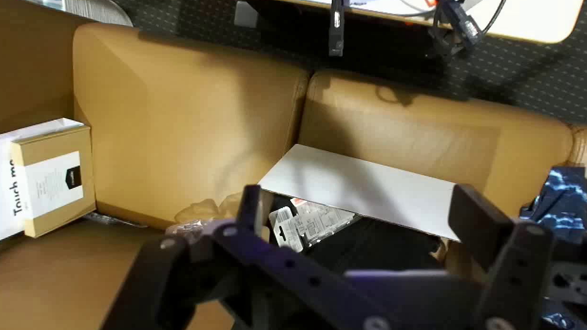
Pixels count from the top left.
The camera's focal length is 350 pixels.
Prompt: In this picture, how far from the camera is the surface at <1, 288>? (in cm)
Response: ~70.0 cm

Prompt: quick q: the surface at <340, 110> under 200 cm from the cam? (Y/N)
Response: Y

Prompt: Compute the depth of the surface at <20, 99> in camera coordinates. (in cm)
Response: ~75.6 cm

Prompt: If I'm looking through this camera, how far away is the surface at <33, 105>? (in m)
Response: ~0.795 m

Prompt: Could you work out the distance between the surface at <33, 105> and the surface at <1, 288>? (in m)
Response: ~0.397 m

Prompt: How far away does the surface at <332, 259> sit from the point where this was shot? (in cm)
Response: ~65.2 cm

